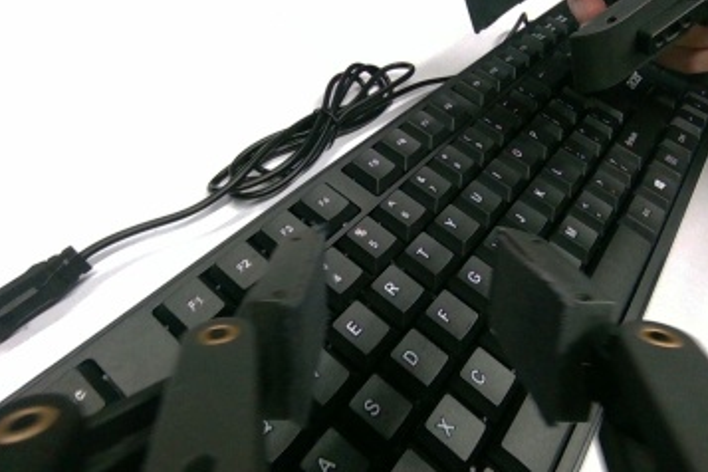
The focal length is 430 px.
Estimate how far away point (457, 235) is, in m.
0.158
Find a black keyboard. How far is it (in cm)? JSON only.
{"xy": [516, 153], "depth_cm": 19.2}
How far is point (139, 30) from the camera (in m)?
0.246
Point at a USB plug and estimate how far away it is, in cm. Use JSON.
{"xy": [2, 308], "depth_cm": 12.9}
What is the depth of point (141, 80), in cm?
21.9
